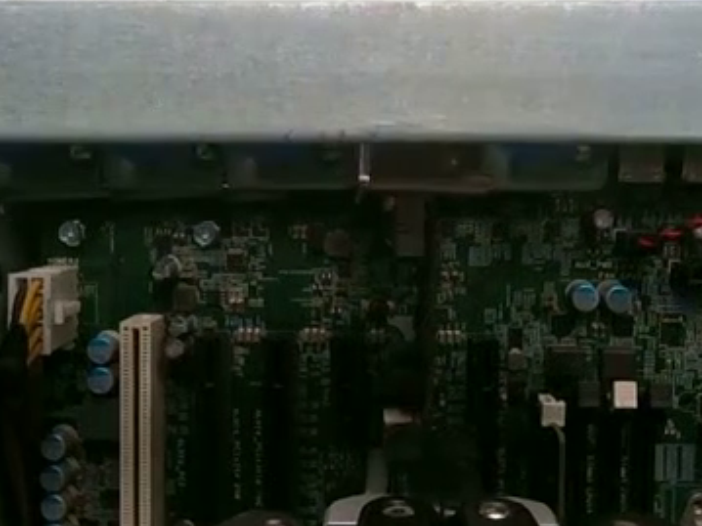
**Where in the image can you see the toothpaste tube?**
I can't tell, because I don't see any toothpaste tube.

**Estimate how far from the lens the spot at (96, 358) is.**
23.4 cm.

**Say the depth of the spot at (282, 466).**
It's about 24.1 cm away.

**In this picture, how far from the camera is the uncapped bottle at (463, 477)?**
I'd need a view that shows the uncapped bottle, and this one doesn't.

